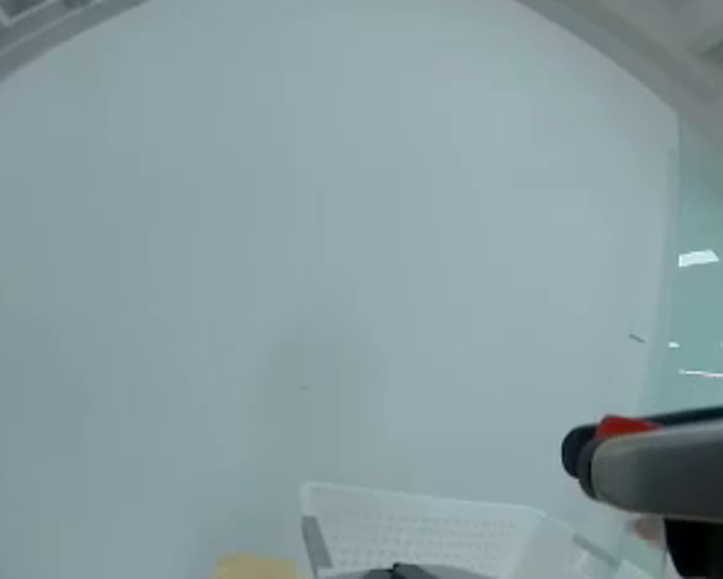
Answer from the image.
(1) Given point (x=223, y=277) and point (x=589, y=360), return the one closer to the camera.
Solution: Point (x=223, y=277) is closer to the camera.
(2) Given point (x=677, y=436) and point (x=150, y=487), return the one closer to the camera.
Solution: Point (x=677, y=436) is closer to the camera.
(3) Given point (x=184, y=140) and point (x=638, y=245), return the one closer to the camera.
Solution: Point (x=184, y=140) is closer to the camera.
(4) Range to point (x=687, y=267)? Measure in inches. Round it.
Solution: Depth: 46 inches.
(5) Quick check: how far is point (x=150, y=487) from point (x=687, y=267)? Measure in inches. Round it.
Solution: The distance is about 76 inches.
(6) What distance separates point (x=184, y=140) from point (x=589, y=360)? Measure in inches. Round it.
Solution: I get 51 inches.
